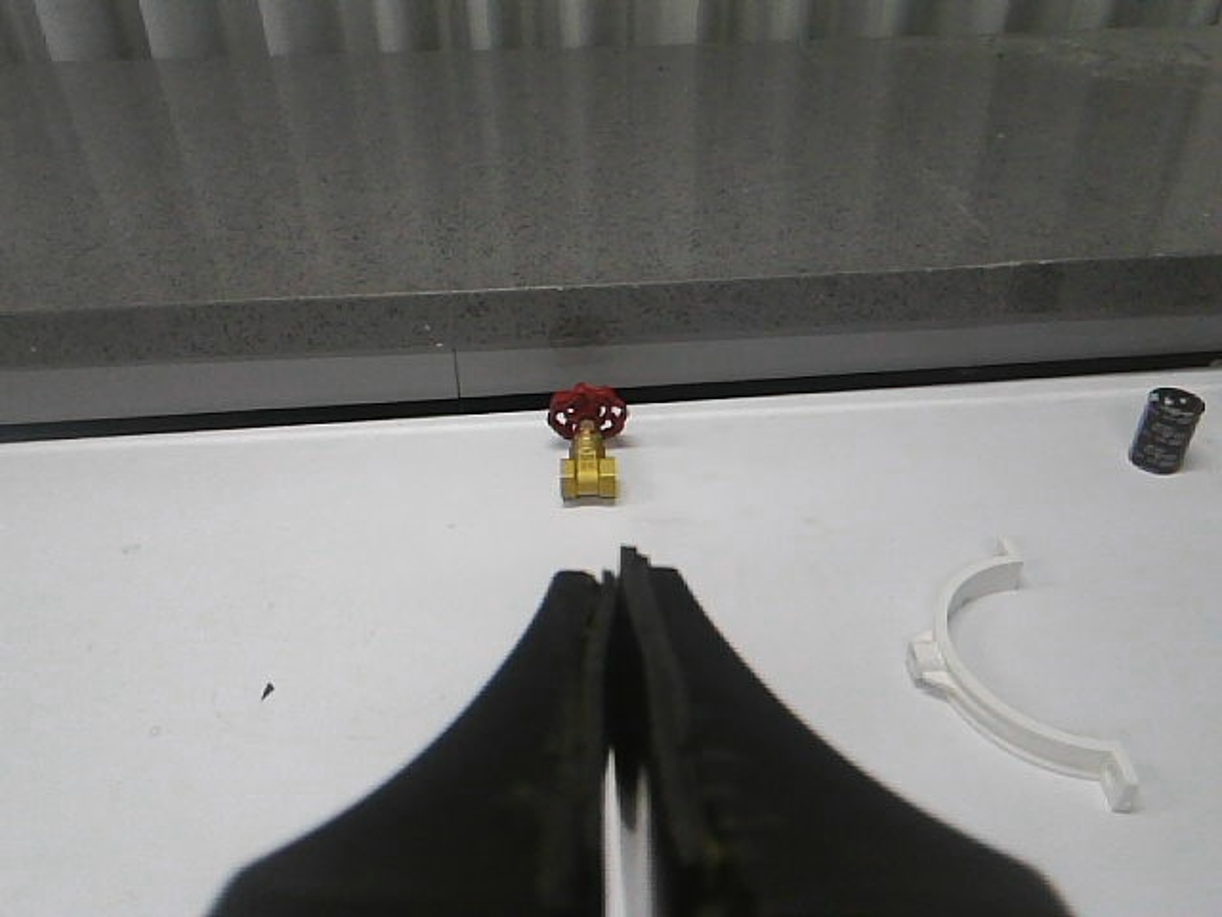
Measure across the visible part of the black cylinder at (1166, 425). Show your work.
Real span ≈ 5.2 cm
Opposite edges: (1149, 470), (1181, 390)
Apparent span = √((1181 − 1149)² + (470 − 390)²) = 86 px
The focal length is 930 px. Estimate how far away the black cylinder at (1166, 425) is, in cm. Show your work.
Distance = focal length × real span ÷ apparent span = 930 × 5.2 ÷ 86 = 56.2 cm
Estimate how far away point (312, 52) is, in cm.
108.9
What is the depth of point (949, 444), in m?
0.60
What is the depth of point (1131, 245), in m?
0.62
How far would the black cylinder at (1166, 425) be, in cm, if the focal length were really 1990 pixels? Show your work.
Distance = focal length × real span ÷ apparent span = 1990 × 5.2 ÷ 86 = 120.3 cm
